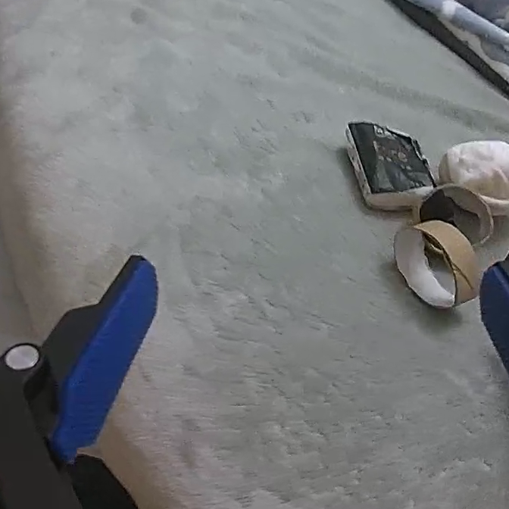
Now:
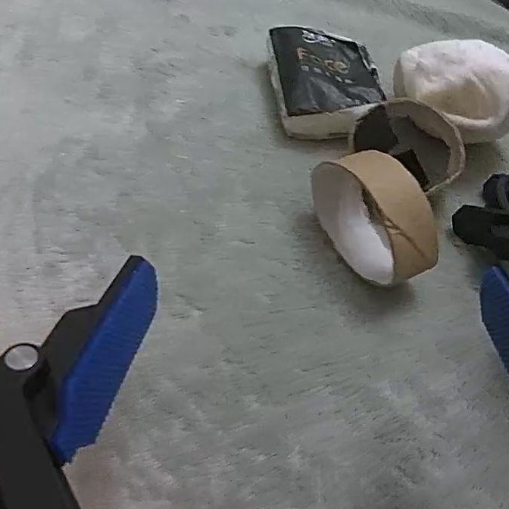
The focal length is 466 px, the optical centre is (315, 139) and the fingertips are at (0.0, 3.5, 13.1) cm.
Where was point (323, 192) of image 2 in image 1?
[401, 247]
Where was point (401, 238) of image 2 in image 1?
[461, 277]
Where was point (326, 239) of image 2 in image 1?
[403, 279]
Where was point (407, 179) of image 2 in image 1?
[462, 238]
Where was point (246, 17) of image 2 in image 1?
[318, 106]
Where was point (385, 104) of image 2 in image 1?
[441, 188]
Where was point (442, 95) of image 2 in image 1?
[477, 182]
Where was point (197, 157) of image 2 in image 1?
[306, 219]
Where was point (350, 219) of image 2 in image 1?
[416, 266]
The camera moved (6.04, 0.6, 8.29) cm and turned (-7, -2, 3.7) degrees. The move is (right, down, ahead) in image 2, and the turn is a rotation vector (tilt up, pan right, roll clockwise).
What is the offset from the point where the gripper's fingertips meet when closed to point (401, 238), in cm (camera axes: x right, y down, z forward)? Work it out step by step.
Same point in image 1: (461, 277)
Lens distortion: too large to triangulate
Estimated depth ≈ 15.3 cm
Right of the camera ≈ 2.9 cm
Down from the camera ≈ 3.4 cm
Offset = (right, down, depth) − fingertips = (2.9, 3.4, 15.3) − (0.0, 3.5, 13.1) = (2.9, -0.1, 2.2) cm
Between the fingers? no
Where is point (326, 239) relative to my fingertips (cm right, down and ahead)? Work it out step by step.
Same point in image 1: (403, 279)
Lens distortion: small
With the camera's turn undone = (403, 279) rotated by (7, 2, -3.7) degrees = (424, 213)
Disparity in x = 424 − 326 = 98 px
Pixels from centre = 424 − 315 = 109 px
Depth = (focal length × move right − pixels from centre × move ahead) / disparity = (466 × 6.04 − 109 × 8.29) / 98 = (2814.64 − 903.61) / 98 = 1911.03 / 98 = 19.5 cm
Right of the camera = (x − centre x) × depth / focal length = (326 − 315) × 19.5 / 466 = 0.5 cm
Down from the camera = (y − centre y) × depth / focal length = (239 − 139) × 19.5 / 466 = 4.2 cm
Offset = (right, down, depth) − fingertips = (0.5, 4.2, 19.5) − (0.0, 3.5, 13.1) = (0.5, 0.7, 6.4) cm
Between the fingers? no
